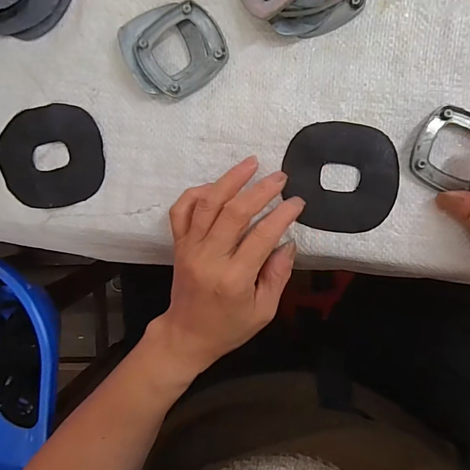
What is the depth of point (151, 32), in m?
0.288
